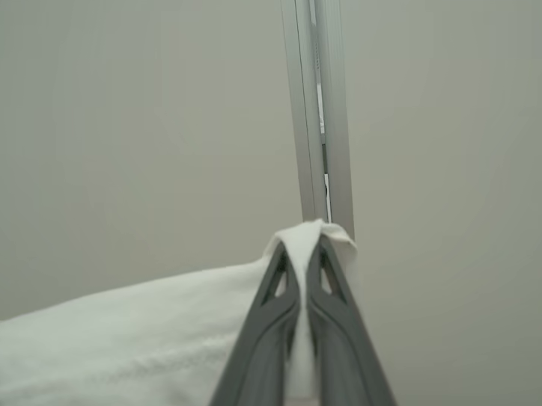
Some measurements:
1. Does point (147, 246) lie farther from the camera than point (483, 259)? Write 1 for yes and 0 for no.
1
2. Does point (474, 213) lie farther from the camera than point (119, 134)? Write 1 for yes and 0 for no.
0
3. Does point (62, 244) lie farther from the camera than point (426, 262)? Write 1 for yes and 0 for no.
1
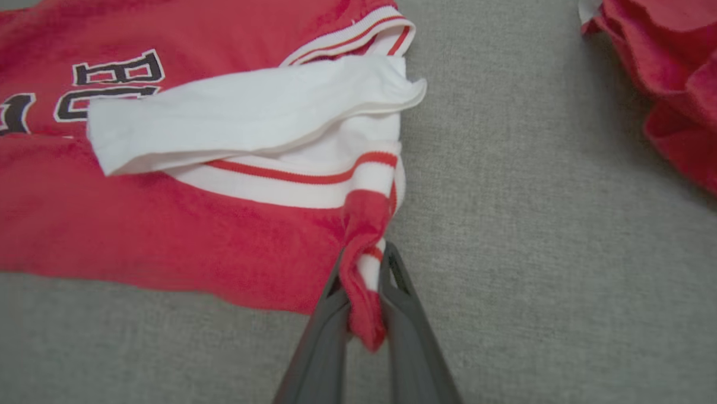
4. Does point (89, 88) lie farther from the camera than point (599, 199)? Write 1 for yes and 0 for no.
1
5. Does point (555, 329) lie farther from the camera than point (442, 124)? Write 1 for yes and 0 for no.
0
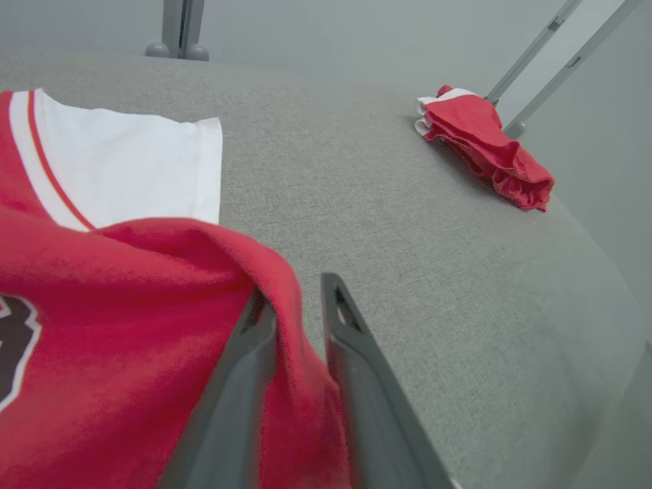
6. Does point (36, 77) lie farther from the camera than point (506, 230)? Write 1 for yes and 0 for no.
0
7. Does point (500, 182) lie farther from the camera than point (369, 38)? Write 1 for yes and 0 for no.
0
